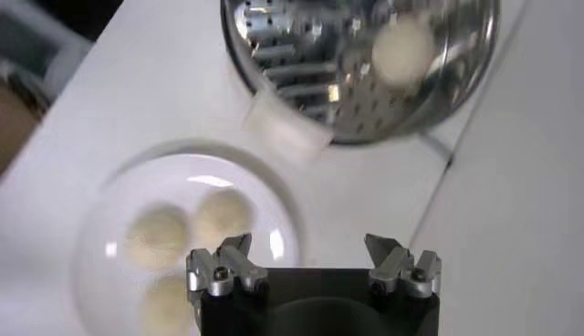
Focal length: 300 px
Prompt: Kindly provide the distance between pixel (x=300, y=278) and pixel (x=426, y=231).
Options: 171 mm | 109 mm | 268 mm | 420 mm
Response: 420 mm

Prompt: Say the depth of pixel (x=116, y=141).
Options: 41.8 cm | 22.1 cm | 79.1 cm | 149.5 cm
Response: 41.8 cm

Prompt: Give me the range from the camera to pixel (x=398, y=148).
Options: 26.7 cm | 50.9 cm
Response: 50.9 cm

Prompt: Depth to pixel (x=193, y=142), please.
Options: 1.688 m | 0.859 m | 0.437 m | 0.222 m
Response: 0.437 m

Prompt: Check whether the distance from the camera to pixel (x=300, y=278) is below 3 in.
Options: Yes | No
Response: No

